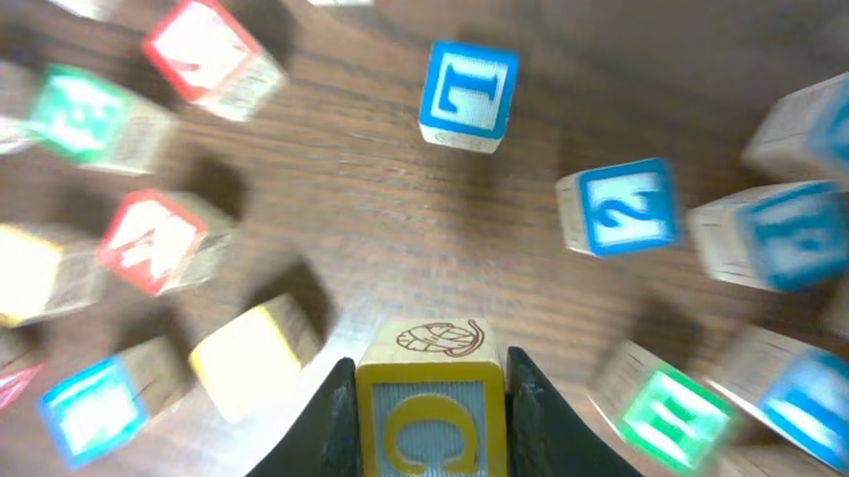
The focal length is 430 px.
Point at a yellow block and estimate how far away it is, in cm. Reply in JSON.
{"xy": [31, 256], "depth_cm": 16.3}
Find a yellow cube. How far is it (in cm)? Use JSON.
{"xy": [248, 359], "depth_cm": 15.8}
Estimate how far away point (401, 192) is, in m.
0.183
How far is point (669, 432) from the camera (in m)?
0.148
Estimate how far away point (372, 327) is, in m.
0.185
